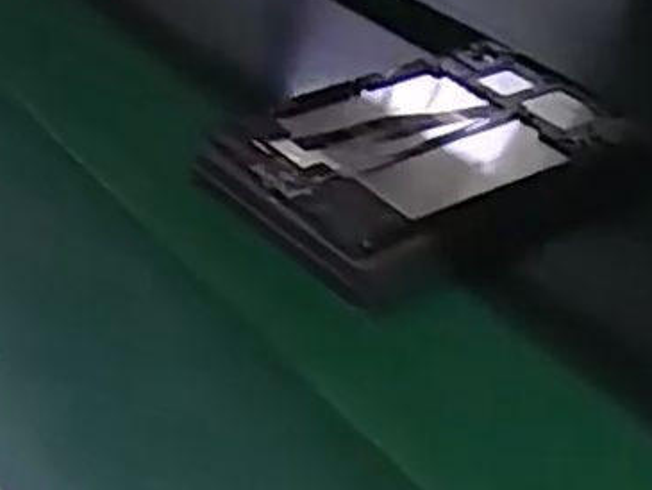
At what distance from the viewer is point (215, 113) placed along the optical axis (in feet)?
2.108

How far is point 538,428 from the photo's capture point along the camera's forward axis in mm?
464

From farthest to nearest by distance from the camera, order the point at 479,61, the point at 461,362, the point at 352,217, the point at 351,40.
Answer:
the point at 351,40
the point at 479,61
the point at 352,217
the point at 461,362

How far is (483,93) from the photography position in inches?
27.58

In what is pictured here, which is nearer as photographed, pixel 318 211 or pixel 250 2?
pixel 318 211

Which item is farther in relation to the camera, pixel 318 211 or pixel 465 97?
pixel 465 97

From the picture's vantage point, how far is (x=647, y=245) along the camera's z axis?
2.249 feet

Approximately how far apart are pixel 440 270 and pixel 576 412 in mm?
101

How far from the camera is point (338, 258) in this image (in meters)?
0.546

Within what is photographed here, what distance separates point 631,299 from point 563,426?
262mm

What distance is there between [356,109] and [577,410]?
10.38 inches

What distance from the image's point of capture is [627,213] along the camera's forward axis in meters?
0.667

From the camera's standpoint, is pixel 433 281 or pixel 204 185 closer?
pixel 433 281

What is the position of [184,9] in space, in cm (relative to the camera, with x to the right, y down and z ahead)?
(-13.2, -22.0, 99.7)

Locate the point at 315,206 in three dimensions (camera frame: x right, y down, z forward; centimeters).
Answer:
(-0.6, -2.0, 56.4)

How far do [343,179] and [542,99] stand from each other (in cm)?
17.9

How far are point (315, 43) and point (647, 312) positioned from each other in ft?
1.096

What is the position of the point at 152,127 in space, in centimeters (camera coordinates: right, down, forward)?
(-10.3, -7.0, 63.3)

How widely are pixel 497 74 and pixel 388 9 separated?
168 mm

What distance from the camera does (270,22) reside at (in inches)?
35.23

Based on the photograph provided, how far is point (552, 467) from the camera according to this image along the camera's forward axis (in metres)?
0.448

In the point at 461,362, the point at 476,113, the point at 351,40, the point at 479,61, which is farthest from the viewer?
the point at 351,40

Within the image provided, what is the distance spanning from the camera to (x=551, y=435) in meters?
0.465
